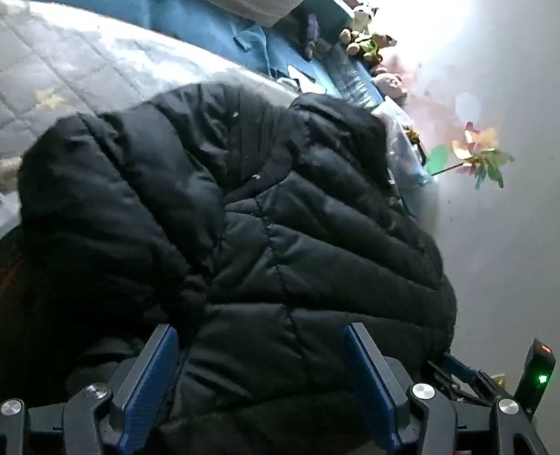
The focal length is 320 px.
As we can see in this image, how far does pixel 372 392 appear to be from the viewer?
8.0cm

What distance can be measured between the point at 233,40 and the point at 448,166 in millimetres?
1371

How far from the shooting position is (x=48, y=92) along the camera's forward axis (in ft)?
0.670

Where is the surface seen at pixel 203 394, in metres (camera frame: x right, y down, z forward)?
(-0.034, 0.075, 0.125)

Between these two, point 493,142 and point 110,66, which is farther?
point 493,142

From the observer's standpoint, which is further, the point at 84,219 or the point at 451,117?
the point at 451,117

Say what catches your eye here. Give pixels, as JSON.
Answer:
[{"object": "black quilted puffer jacket", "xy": [259, 223]}]

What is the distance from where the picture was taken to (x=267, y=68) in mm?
1394

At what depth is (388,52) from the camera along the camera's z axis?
7.191ft

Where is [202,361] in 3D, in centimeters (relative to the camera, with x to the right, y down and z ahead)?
(-3.6, 6.3, 13.7)

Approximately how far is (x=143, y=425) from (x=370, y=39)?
2.684 meters

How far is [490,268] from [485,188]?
482mm

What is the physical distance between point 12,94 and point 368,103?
2.006 meters

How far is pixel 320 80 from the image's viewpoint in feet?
6.067

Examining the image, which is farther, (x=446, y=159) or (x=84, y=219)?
(x=446, y=159)

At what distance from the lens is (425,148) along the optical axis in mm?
1949

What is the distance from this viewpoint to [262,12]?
1.566 m

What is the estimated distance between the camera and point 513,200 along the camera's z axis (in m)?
1.499
